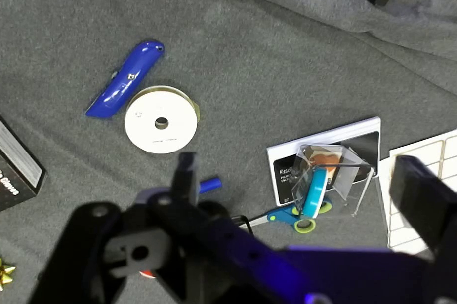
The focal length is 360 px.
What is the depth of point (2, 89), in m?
0.47
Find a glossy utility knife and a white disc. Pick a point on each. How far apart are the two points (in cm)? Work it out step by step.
Glossy utility knife: at (142, 58), depth ≈ 47.7 cm
White disc: at (162, 120), depth ≈ 52.3 cm
Gap in the image plane ≈ 8.2 cm
Depth gap = 52.3 − 47.7 = 4.6 cm
Straight-line distance = √(gap in the image plane² + depth gap²) = √(8.2² + 4.6²) = 9.4 cm
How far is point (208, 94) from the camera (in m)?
0.53
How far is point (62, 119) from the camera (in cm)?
50.8
